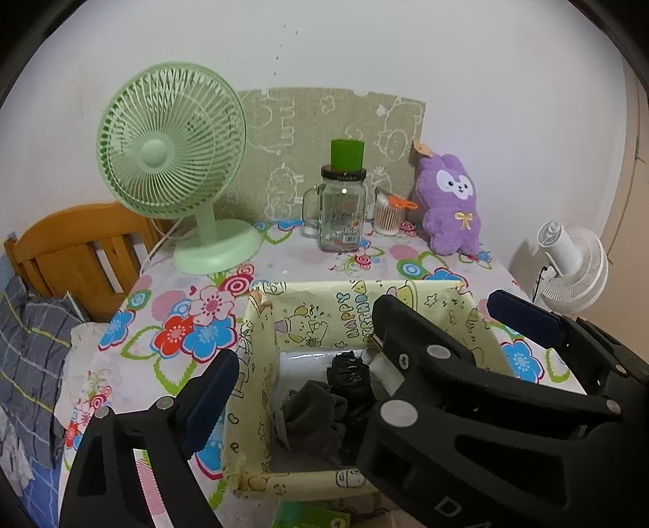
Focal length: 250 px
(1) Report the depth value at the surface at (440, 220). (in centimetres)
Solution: 41.9
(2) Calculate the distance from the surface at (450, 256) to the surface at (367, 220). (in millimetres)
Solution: 196
